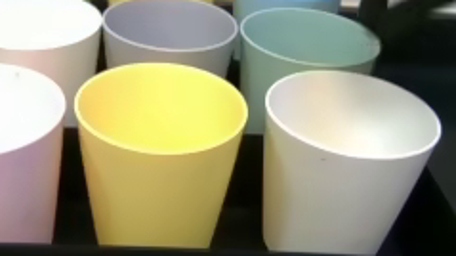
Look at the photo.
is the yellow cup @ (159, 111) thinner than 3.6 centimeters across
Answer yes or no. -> no
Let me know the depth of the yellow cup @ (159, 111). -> 31.9 centimeters
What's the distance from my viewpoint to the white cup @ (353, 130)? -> 31.3 centimeters
